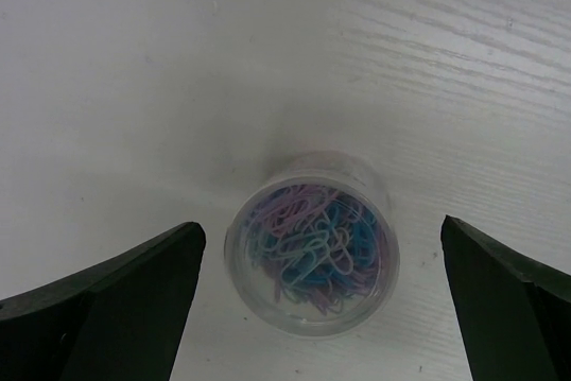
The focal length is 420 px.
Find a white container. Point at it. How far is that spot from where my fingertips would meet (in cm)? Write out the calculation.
Where the fingertips would meet: at (321, 229), depth ≈ 14.9 cm
White container: at (311, 246), depth ≈ 14.5 cm
Forward = object depth - fingertip depth = 14.5 - 14.9 = -0.4 cm
Right of the fingertips ≈ -0.3 cm
Down from the fingertips ≈ 0.6 cm
Total distance = sqrt(forward^2 + right^2 + down^2) = sqrt((-0.4)^2 + (-0.3)^2 + 0.6^2) = 0.8 cm
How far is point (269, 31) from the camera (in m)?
0.174
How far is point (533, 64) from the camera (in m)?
0.170
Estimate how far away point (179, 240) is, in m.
0.126
